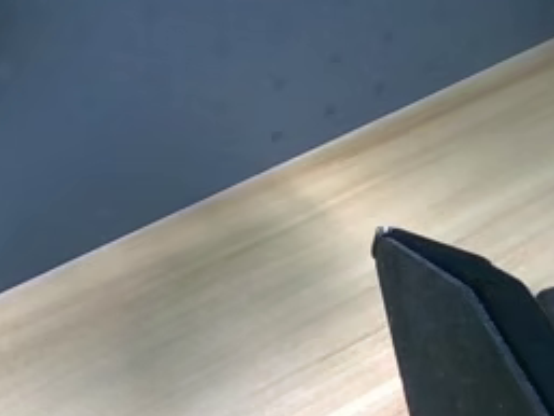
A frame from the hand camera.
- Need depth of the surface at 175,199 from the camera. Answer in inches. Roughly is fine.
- The camera is 12 inches from the surface at 175,199.
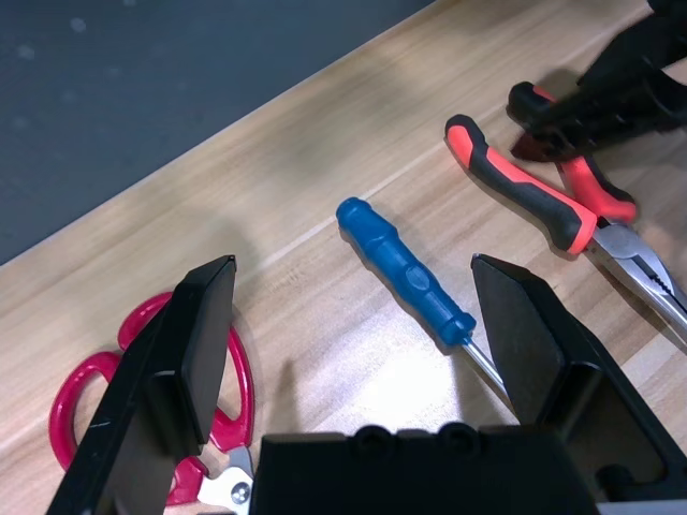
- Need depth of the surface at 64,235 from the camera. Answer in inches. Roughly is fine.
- The camera is 9 inches from the surface at 64,235.
